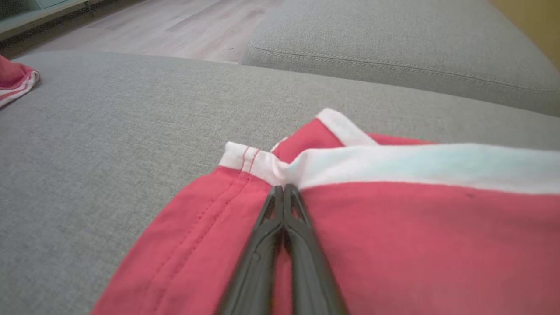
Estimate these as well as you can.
Distance of the surface at (124, 21) relative to the surface at (197, 11)? Measure in centimetres. Digits only.
55.3

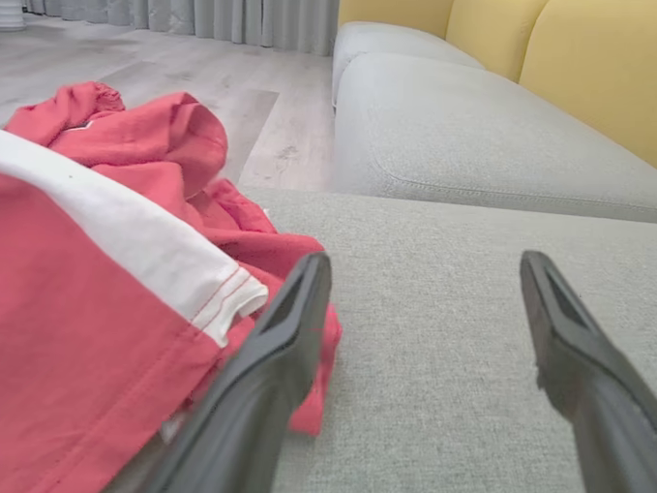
Distance of the surface at (63, 64) relative to the surface at (98, 101)? Measure in centimetres. Digits only.
242.3

